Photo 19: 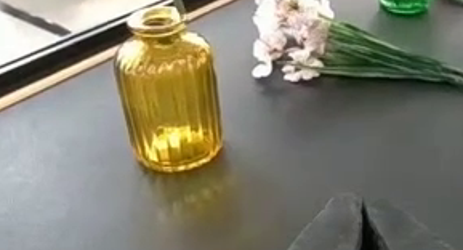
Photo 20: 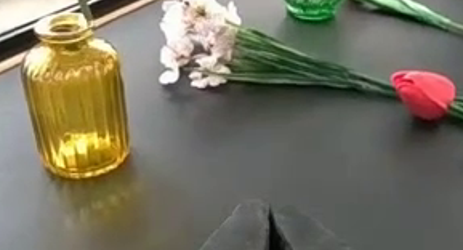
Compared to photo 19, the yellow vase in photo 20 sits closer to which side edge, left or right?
Left
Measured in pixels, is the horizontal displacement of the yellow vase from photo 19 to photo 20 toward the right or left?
Left
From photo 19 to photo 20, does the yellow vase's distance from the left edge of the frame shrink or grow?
Shrink
